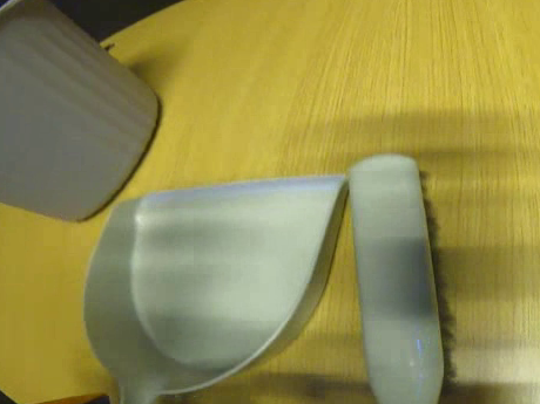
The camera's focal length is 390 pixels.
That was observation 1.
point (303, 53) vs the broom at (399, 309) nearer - The broom at (399, 309)
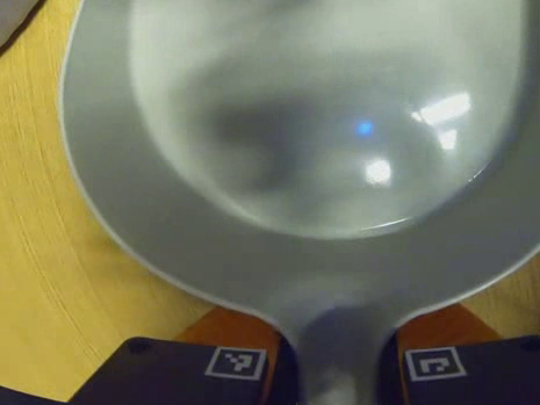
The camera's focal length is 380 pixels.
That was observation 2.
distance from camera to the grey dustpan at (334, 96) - 14.6 centimetres
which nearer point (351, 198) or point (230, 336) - Point (230, 336)
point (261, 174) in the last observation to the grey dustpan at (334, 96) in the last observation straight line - 4.9 centimetres
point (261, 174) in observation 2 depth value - 15.8 centimetres
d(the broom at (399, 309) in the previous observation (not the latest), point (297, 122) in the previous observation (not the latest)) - 17.3 centimetres
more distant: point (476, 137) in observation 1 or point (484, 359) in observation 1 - Point (476, 137) in observation 1
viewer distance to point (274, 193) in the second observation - 15.8 centimetres
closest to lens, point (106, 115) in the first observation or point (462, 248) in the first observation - Point (462, 248) in the first observation
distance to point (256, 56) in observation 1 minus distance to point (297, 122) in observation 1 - 7.0 centimetres
